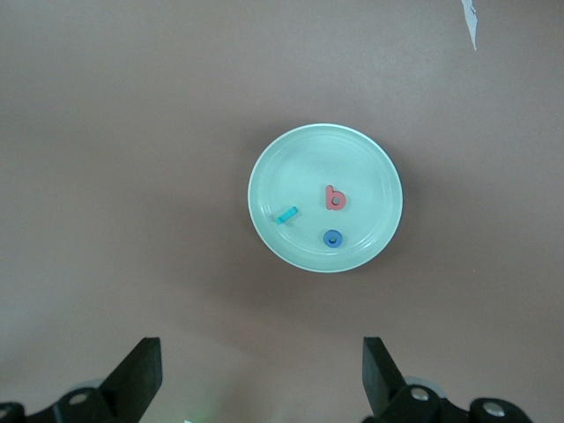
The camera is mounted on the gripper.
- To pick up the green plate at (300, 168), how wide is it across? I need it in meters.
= 0.197
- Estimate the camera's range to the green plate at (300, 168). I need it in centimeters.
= 45.1
